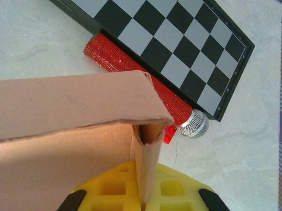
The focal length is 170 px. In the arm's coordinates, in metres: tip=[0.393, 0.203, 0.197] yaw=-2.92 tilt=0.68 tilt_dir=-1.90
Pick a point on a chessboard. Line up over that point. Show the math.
Chessboard: at (176, 48)
Where the gripper would land: (128, 163)
Gap right in the picture: about 0.117 m
Gap up in the picture: about 0.144 m
Picture right, in the arm's axes = (cos(yaw), sin(yaw)) = (cos(-2.92), sin(-2.92)) = (-0.976, -0.220)
Picture up, in the arm's axes = (-sin(yaw), cos(yaw)) = (0.220, -0.976)
Move = gap right * picture right + gap up * picture up = 0.117 * (-0.976, -0.220) + 0.144 * (0.220, -0.976) = (-0.083, -0.166) m
Target = tip + move = (0.393, 0.203) + (-0.083, -0.166) = (0.310, 0.037) m
Length of the move = sqrt((-0.083)^2 + (-0.166)^2) = 0.186 m
Lined up already (within 0.02 m)? 0.186 >= 0.02, so no
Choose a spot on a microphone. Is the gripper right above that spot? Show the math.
Microphone: at (194, 123)
Where the gripper would land: (128, 163)
Gap right in the picture: about 0.147 m
Gap up in the picture: about 0.025 m
Picture right, in the arm's axes = (cos(yaw), sin(yaw)) = (cos(-2.92), sin(-2.92)) = (-0.976, -0.220)
Picture up, in the arm's axes = (-sin(yaw), cos(yaw)) = (0.220, -0.976)
Move = gap right * picture right + gap up * picture up = 0.147 * (-0.976, -0.220) + 0.025 * (0.220, -0.976) = (-0.138, -0.057) m
Target = tip + move = (0.393, 0.203) + (-0.138, -0.057) = (0.255, 0.146) m
Length of the move = sqrt((-0.138)^2 + (-0.057)^2) = 0.149 m
Lined up (within 0.02 m)? 0.149 >= 0.02, so no
